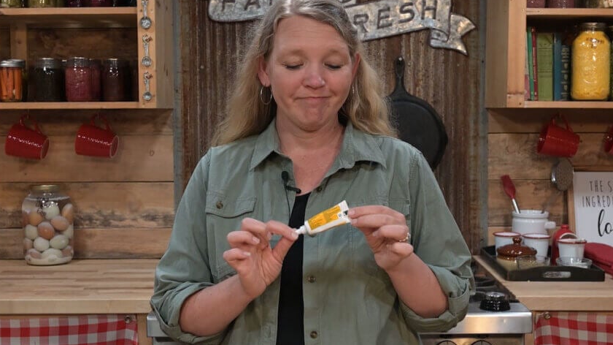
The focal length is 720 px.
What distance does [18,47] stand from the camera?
243cm

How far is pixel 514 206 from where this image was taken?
2433 millimetres

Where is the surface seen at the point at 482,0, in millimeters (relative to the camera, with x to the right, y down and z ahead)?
(598, -583, 2424)

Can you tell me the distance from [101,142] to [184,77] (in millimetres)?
359

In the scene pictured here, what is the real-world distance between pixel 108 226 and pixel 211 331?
1.36 m

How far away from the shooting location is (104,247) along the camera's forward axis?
2.52m

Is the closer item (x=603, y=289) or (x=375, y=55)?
(x=603, y=289)

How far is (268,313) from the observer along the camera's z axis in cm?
127

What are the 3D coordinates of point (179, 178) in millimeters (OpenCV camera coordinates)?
(-444, 22, 2512)

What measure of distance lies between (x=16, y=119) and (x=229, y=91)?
754 millimetres

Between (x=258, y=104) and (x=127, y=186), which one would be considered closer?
(x=258, y=104)

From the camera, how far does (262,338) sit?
4.16 feet

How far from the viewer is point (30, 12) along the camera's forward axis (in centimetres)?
221

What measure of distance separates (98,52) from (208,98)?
0.40 m

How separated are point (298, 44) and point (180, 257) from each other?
44 centimetres

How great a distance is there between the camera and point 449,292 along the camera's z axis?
126 centimetres

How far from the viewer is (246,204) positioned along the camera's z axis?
1.33 metres

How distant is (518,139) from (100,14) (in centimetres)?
144

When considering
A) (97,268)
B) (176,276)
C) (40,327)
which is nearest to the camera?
(176,276)

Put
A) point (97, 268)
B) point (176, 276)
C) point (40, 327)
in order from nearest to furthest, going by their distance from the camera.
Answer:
point (176, 276) → point (40, 327) → point (97, 268)

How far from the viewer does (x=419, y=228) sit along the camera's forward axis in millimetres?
1312

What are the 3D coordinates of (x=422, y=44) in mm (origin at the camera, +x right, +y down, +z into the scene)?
(396, -435, 2444)

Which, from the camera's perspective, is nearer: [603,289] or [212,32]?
[603,289]
